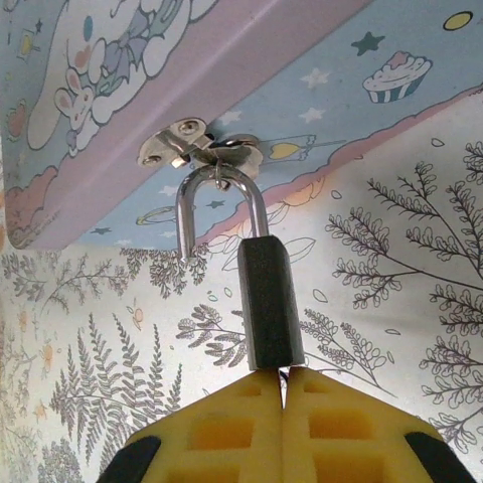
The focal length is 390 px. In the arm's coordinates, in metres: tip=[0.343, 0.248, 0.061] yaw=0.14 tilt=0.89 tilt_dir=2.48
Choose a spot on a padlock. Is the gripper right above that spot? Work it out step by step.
Padlock: pixel (270, 302)
Where the gripper would land: (372, 365)
Error right in the picture ≈ 0.003 m
Error up in the picture ≈ 0.021 m
Picture right, in the arm's axes = (cos(yaw), sin(yaw)) = (cos(0.14), sin(0.14)) = (0.990, 0.140)
Picture up, in the arm's axes = (-sin(yaw), cos(yaw)) = (-0.140, 0.990)
Move = error right × picture right + error up × picture up = 0.003 × (0.990, 0.140) + 0.021 × (-0.140, 0.990) = (0.000, 0.021) m
Goal = tip + move = (0.343, 0.248) + (0.000, 0.021) = (0.343, 0.269) m
Distance to move = √(0.000² + 0.021²) = 0.021 m
Lined up (within 0.02 m)? 0.021 ≥ 0.02, so no
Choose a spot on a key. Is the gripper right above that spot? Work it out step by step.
Key: pixel (282, 376)
Where the gripper would land: (372, 365)
Error right in the picture ≈ 0.005 m (measured in the arm's xy plane; from this camera angle, the point appears left of the landing spot)
Error up in the picture ≈ 0.004 m
Picture right, in the arm's axes = (cos(yaw), sin(yaw)) = (cos(0.14), sin(0.14)) = (0.990, 0.140)
Picture up, in the arm's axes = (-sin(yaw), cos(yaw)) = (-0.140, 0.990)
Move = error right × picture right + error up × picture up = 0.005 × (0.990, 0.140) + 0.004 × (-0.140, 0.990) = (0.004, 0.005) m
Goal = tip + move = (0.343, 0.248) + (0.004, 0.005) = (0.347, 0.253) m
Distance to move = √(0.004² + 0.005²) = 0.006 m
Lined up (within 0.02 m)? 0.006 < 0.02, so yes
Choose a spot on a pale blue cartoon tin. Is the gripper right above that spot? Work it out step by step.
Pale blue cartoon tin: pixel (415, 100)
Where the gripper would land: (372, 365)
Error right in the picture ≈ 0.027 m
Error up in the picture ≈ 0.077 m
Picture right, in the arm's axes = (cos(yaw), sin(yaw)) = (cos(0.14), sin(0.14)) = (0.990, 0.140)
Picture up, in the arm's axes = (-sin(yaw), cos(yaw)) = (-0.140, 0.990)
Move = error right × picture right + error up × picture up = 0.027 × (0.990, 0.140) + 0.077 × (-0.140, 0.990) = (0.016, 0.080) m
Goal = tip + move = (0.343, 0.248) + (0.016, 0.080) = (0.359, 0.328) m
Distance to move = √(0.016² + 0.080²) = 0.082 m
Lined up (within 0.02 m)? 0.082 ≥ 0.02, so no
